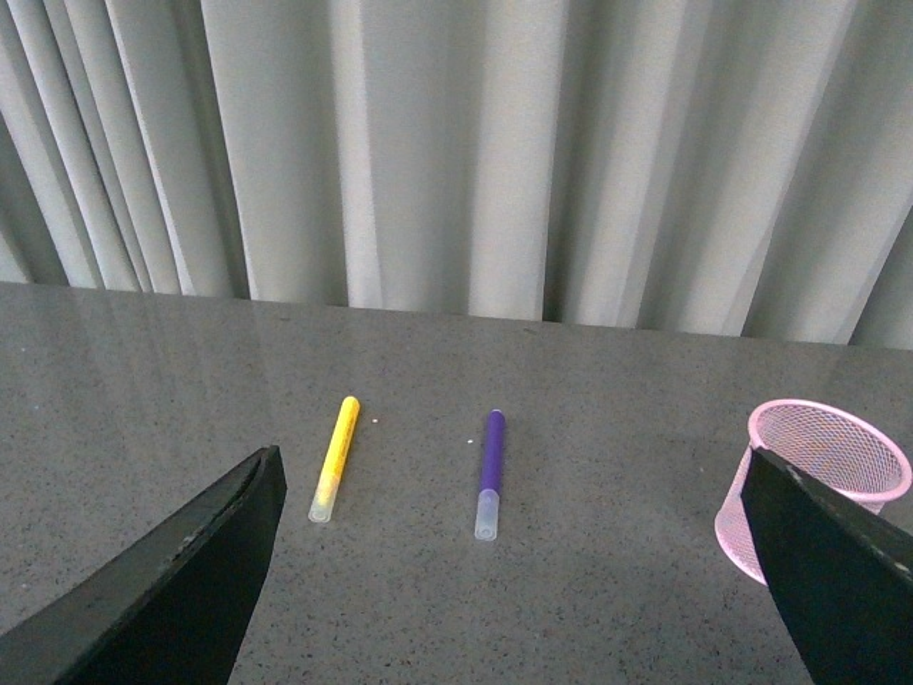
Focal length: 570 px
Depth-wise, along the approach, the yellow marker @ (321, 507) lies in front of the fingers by 22.6 centimeters.
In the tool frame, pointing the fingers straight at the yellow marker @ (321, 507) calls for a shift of 10.7 centimeters to the left and 23.8 centimeters down.
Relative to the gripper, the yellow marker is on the left.
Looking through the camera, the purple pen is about 43.6 centimeters away.
